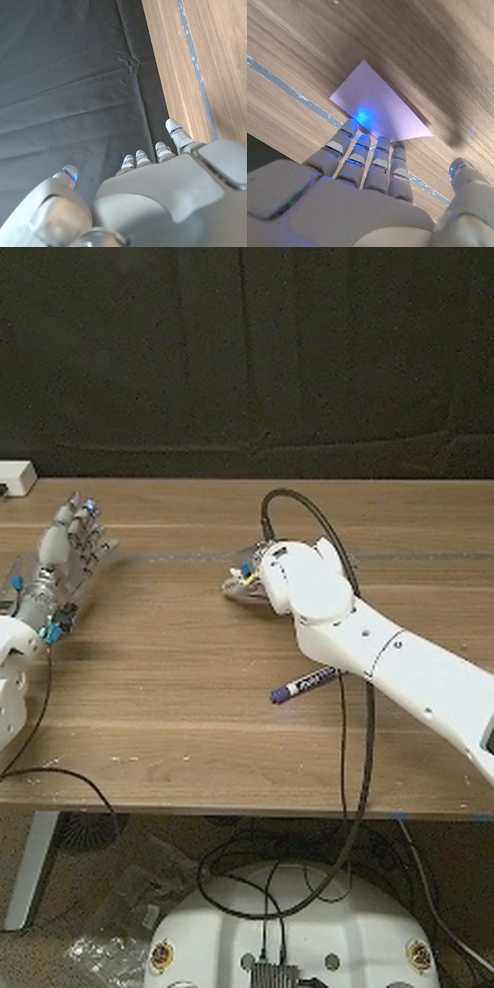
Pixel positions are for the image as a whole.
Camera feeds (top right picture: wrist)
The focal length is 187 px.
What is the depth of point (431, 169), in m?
0.159
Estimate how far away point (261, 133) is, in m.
0.241
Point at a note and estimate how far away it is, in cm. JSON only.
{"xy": [374, 104], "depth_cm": 12.6}
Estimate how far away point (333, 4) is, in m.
0.088
